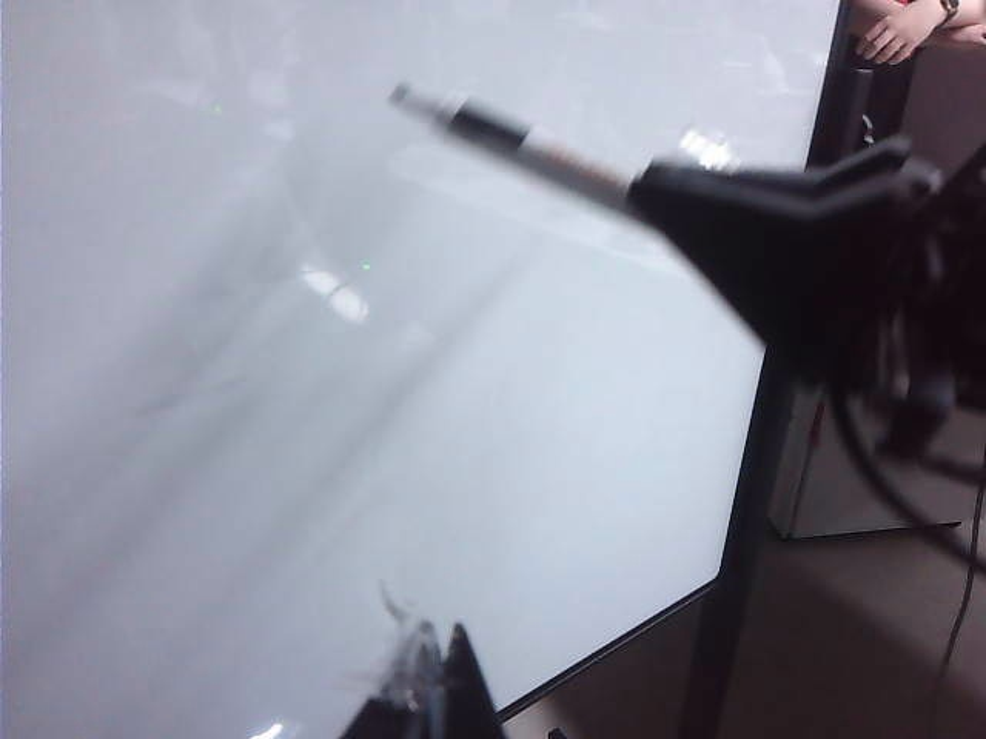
Q1. State the distance between the gripper fingertips and the whiteboard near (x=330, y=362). Answer in centimetres. Reply in plain English.
A1. 28.0 cm from the fingertips.

